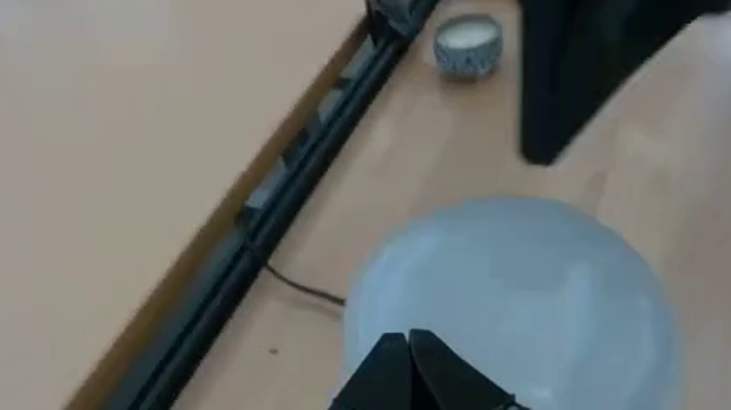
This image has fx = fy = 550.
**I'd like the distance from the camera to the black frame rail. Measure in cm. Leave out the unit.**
39.3

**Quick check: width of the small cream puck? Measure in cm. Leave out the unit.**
6.1

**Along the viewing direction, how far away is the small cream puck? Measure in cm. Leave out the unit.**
48.5

